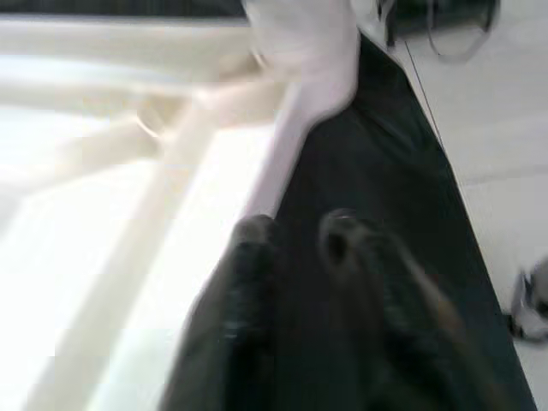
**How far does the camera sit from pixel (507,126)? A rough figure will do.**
Somewhere near 91 centimetres.

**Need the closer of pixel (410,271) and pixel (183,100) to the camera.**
That's pixel (410,271).

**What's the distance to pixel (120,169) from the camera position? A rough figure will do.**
Roughly 21 centimetres.

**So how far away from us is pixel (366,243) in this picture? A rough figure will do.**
Estimated at 7 centimetres.

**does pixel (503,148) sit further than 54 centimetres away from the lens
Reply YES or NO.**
YES

